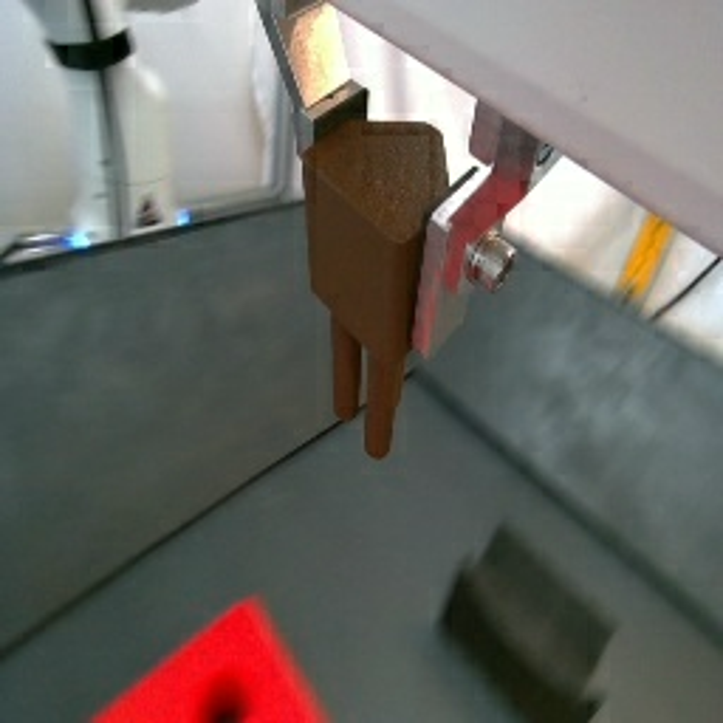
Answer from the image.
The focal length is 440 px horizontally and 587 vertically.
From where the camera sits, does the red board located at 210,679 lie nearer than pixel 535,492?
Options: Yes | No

Yes

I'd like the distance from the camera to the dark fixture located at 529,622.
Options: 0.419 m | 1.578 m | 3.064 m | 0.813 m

0.419 m

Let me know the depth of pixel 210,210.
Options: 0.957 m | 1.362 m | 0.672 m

0.957 m

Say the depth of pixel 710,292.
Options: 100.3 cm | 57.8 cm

57.8 cm

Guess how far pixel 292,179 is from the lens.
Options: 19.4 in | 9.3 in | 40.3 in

40.3 in

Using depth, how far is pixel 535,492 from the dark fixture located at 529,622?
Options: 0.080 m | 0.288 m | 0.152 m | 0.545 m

0.152 m

